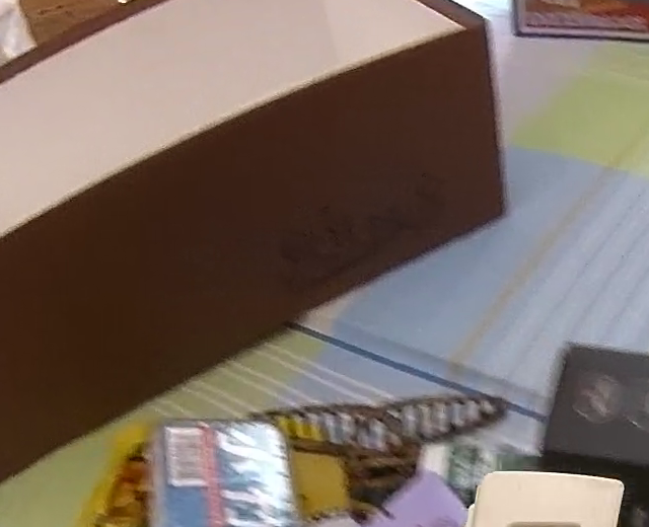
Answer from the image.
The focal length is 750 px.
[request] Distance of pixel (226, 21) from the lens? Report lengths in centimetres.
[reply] Its depth is about 53.1 centimetres.
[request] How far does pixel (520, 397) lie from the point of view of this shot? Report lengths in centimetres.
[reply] Close to 31.3 centimetres.
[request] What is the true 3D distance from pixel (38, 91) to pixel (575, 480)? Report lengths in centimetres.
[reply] About 47.8 centimetres.
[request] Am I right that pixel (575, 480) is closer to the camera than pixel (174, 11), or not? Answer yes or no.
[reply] yes
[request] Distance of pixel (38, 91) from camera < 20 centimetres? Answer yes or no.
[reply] no
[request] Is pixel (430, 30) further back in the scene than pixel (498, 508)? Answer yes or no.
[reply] yes
